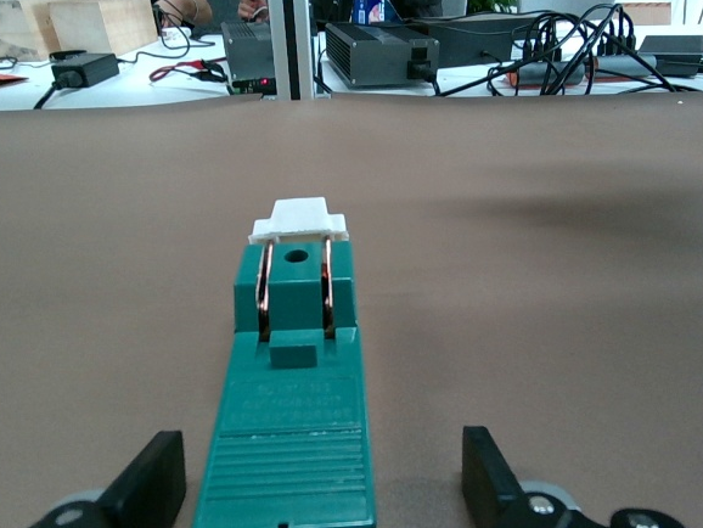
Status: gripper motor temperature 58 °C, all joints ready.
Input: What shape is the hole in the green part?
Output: Round
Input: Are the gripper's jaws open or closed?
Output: Open
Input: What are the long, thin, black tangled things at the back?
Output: Cables
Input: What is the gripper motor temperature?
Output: 58 °C
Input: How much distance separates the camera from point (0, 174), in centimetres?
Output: 37.7
